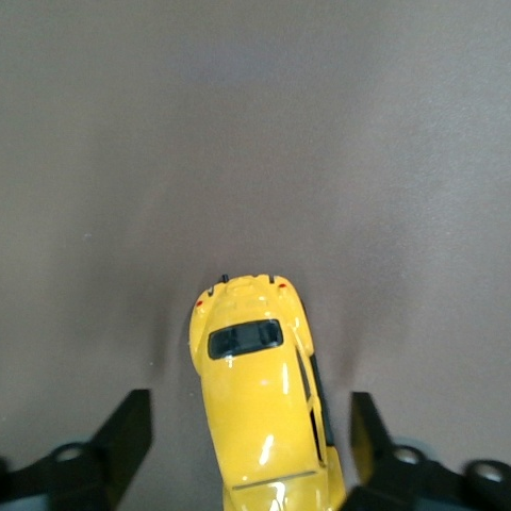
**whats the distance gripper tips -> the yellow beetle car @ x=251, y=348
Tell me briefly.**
The yellow beetle car @ x=251, y=348 is located 33 millimetres from the end effector's fingertips.

